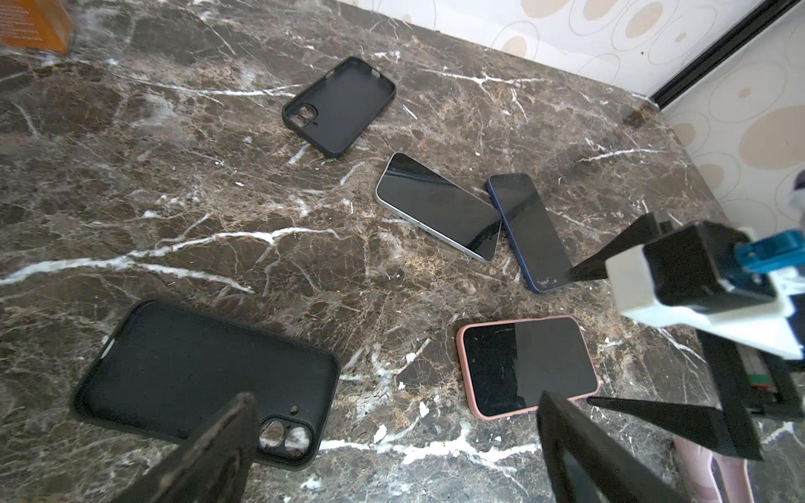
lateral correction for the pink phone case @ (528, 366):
right
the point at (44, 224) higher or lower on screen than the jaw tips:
higher
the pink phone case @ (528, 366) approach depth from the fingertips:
131 mm
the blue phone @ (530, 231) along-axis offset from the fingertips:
249 mm
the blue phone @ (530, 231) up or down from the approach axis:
down
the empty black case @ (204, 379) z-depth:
192 mm
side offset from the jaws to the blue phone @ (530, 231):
right: 161 mm
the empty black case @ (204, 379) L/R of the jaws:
left
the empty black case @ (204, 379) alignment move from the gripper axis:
left: 131 mm, down: 71 mm
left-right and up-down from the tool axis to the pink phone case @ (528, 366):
right: 126 mm, down: 124 mm
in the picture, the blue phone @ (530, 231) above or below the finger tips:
above
